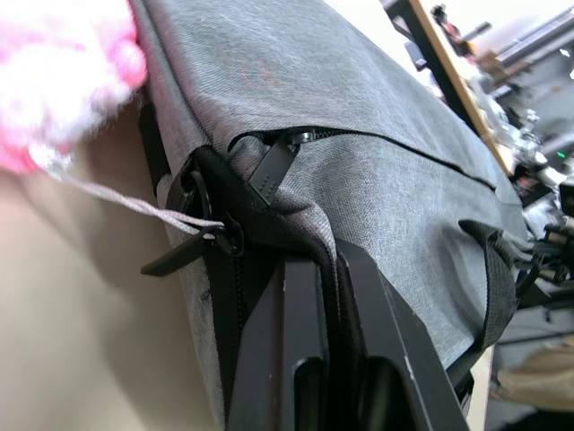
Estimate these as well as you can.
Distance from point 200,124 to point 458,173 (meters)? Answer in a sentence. The straight-line distance between point 458,173 and point 200,124 is 0.184 m.
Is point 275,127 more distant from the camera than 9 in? no
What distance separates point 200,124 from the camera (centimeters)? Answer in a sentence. Point 200,124 appears at a camera distance of 10.6 cm.
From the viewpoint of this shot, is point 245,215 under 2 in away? no
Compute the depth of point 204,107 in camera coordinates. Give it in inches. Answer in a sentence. Point 204,107 appears at a camera distance of 4.2 in.
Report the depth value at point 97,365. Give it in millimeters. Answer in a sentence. The distance between the lens and point 97,365 is 109 mm.
